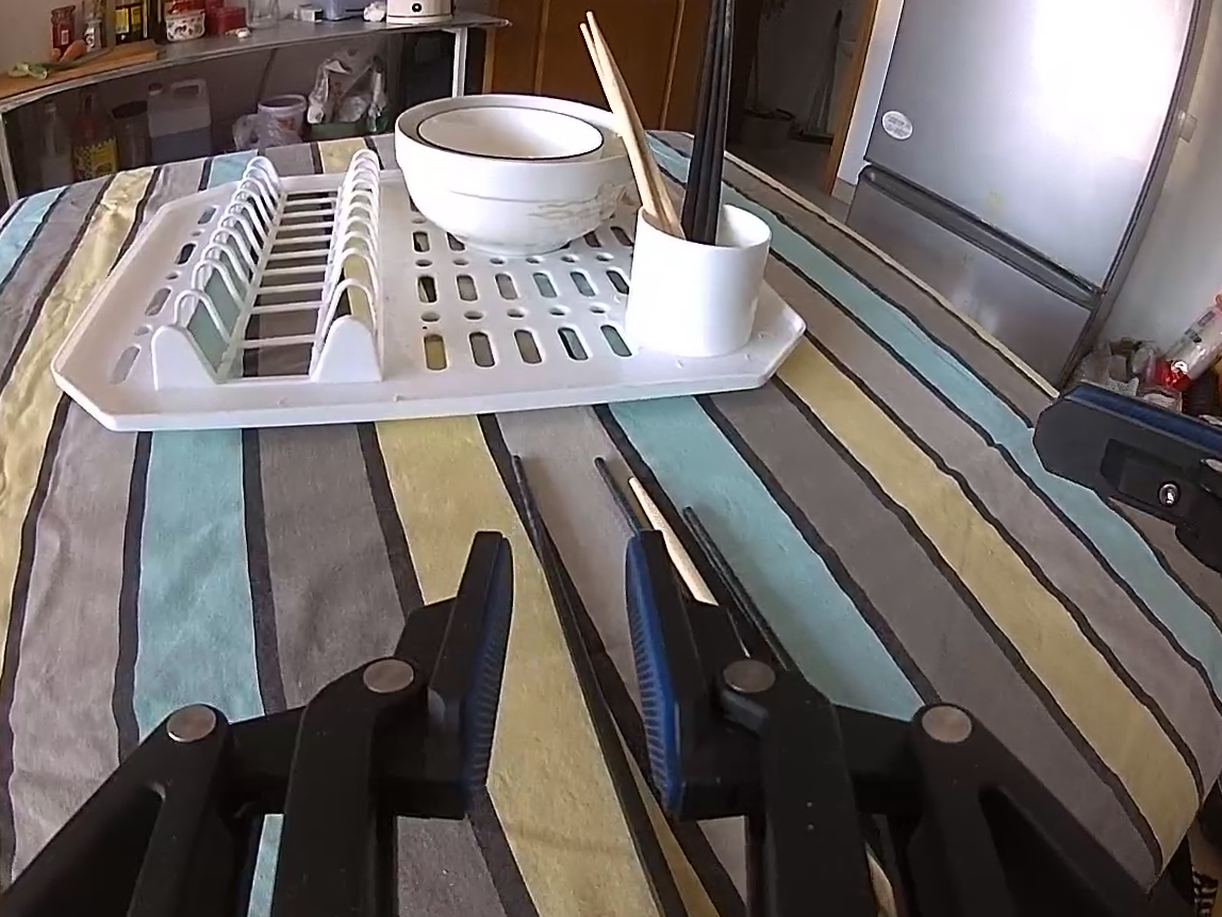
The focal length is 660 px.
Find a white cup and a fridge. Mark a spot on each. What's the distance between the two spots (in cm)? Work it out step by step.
White cup: at (691, 292), depth ≈ 30.6 cm
Fridge: at (1028, 114), depth ≈ 76.0 cm
Difference across the image ≈ 73.2 cm
Depth difference = 76.0 - 30.6 = 45.4 cm
Distance = sqrt(difference across the image^2 + depth difference^2) = sqrt(73.2^2 + 45.4^2) = 86.1 cm
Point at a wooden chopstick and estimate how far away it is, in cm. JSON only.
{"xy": [649, 181], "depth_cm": 32.7}
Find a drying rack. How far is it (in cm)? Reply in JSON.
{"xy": [265, 301], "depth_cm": 33.7}
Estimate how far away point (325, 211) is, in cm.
43.3
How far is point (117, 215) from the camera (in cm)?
42.3
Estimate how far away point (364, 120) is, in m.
1.555
